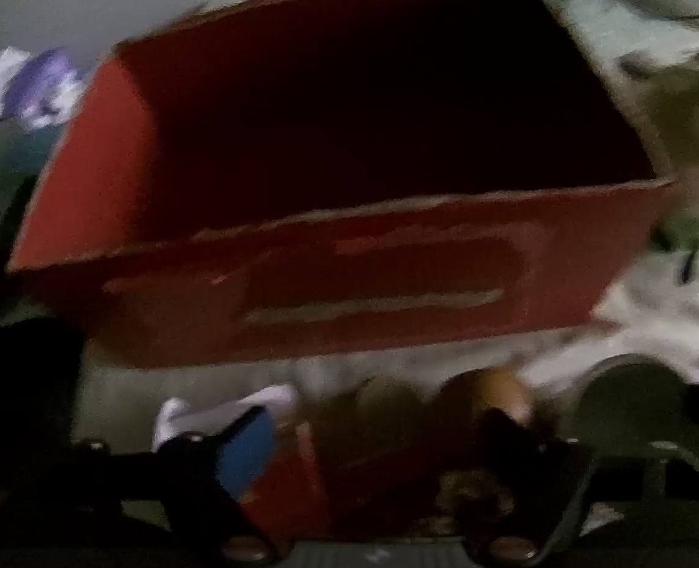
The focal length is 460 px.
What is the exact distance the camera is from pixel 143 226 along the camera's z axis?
12.43 inches

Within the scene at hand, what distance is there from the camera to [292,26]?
284 mm

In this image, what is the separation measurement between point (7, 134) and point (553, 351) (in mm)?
686

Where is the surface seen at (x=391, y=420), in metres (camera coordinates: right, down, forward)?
(0.022, 0.073, 0.236)

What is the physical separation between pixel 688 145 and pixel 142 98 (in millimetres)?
383

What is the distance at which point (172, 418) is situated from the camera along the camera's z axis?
0.265 m

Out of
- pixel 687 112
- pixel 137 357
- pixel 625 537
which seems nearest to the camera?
pixel 625 537

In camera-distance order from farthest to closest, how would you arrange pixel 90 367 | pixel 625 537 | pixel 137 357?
pixel 90 367 → pixel 137 357 → pixel 625 537

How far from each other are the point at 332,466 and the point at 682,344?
0.241 meters

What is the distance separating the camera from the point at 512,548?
0.176 feet

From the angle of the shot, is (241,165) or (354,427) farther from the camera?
(241,165)

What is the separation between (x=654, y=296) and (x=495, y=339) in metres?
0.128

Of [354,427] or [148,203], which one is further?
[148,203]

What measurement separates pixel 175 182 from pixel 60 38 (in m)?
0.528

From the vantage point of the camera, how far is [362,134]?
335 mm

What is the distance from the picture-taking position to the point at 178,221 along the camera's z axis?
12.76 inches

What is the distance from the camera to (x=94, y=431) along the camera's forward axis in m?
0.278

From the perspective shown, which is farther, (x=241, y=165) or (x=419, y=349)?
(x=241, y=165)

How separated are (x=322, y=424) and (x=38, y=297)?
0.570 feet

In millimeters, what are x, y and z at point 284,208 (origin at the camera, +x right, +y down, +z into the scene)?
(-46, -53, 313)

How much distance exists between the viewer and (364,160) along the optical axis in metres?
0.322

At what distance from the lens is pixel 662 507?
0.185ft

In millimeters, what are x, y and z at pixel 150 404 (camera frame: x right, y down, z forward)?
(-138, 80, 282)
